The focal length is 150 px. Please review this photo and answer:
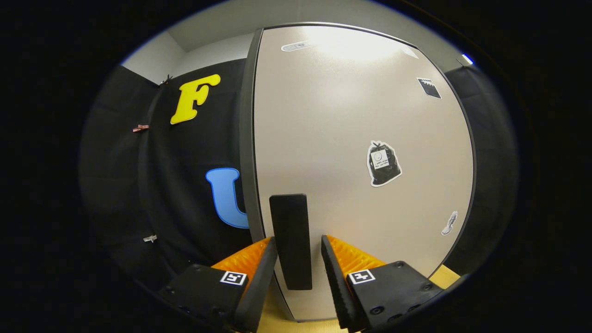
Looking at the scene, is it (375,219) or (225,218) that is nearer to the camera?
(375,219)

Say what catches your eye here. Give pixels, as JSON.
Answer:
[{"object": "shoe cabinet door", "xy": [352, 139]}]

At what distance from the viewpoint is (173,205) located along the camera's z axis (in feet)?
1.662

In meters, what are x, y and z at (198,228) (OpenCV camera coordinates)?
(-0.463, 0.294, 0.533)

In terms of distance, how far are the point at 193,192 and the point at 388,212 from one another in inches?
27.01

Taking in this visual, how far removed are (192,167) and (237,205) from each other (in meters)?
0.273

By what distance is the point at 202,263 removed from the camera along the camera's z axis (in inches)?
20.39

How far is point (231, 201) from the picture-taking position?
56.1cm

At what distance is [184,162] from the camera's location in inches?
20.68

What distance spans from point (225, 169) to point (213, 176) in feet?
0.211

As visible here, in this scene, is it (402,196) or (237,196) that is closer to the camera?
(402,196)

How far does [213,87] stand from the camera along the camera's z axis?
0.528 metres

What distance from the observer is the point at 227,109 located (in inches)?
21.51

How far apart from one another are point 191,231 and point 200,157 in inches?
15.81

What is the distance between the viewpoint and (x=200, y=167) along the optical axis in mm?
539

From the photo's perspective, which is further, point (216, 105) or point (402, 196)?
point (216, 105)

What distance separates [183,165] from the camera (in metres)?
0.525

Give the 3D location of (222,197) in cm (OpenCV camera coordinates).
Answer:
(-31.8, 11.8, 55.5)
